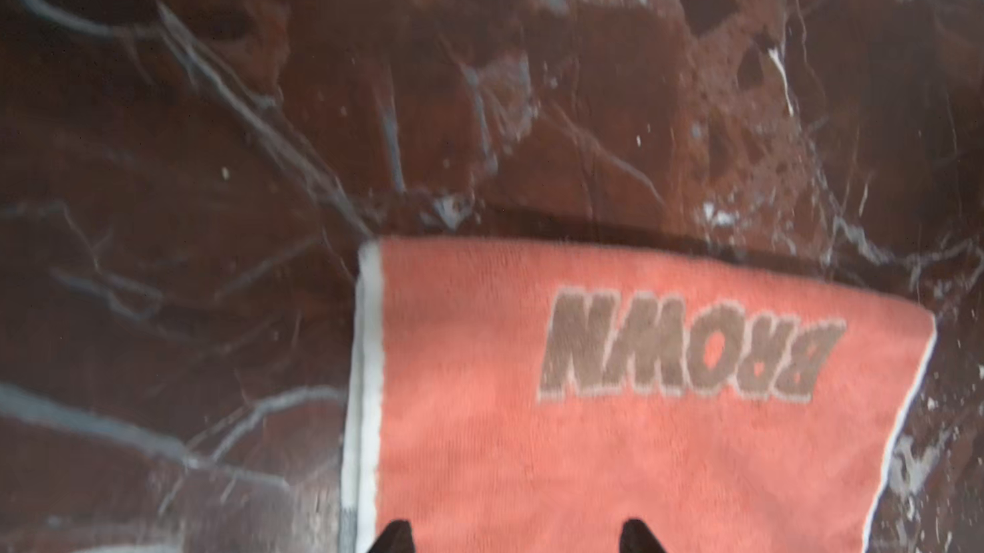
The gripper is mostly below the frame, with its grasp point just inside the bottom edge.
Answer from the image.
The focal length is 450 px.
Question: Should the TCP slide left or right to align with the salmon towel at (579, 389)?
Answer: My answer: right.

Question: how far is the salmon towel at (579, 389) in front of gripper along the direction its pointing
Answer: About 73 millimeters along the axis.

